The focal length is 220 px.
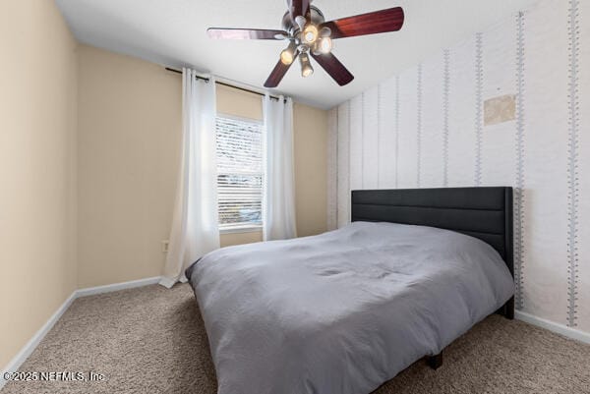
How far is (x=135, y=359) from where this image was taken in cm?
138

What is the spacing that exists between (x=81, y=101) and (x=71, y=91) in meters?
0.17

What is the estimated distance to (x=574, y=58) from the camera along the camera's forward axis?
157cm

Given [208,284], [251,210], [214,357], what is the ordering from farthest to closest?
[251,210] > [208,284] > [214,357]

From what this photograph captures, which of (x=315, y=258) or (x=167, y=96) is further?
(x=167, y=96)

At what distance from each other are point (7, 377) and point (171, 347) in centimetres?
78

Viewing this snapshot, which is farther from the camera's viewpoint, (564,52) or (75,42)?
(75,42)

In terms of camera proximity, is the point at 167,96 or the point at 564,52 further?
the point at 167,96

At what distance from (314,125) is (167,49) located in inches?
87.3

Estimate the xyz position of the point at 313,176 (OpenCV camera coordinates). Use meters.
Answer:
(0.31, -0.35, 3.76)

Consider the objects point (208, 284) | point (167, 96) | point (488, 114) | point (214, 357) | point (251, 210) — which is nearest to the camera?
point (214, 357)

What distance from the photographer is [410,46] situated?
222 cm

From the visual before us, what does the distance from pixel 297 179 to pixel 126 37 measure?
254 cm

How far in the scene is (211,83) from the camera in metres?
2.74

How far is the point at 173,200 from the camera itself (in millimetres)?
2648

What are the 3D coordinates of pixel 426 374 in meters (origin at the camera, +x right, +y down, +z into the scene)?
(0.73, 0.99, 1.24)

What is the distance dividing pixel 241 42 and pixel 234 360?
8.33 feet

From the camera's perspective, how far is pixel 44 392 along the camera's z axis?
1.15m

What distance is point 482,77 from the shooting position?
2.01 meters

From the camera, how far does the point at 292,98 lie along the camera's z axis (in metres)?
3.43

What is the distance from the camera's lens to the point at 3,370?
1190 mm

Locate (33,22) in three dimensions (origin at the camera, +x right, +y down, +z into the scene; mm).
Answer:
(-1738, -1165, 1480)

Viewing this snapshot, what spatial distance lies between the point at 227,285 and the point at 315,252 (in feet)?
2.47
